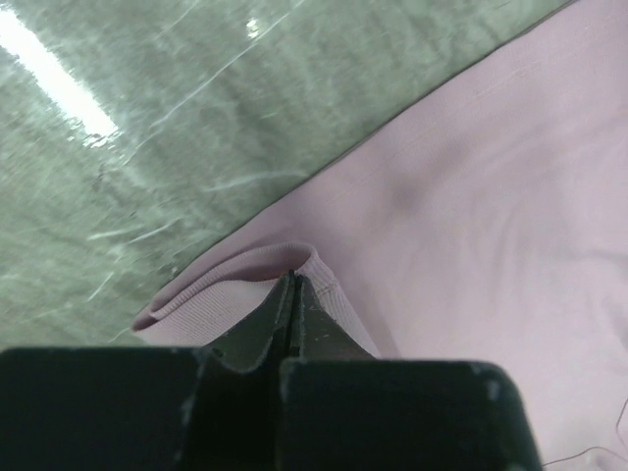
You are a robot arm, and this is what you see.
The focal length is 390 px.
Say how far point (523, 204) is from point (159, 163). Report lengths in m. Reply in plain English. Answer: Straight line: 0.196 m.
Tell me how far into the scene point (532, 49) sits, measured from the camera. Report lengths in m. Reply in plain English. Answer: Its depth is about 0.178 m.
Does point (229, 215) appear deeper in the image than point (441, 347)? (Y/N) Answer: N.
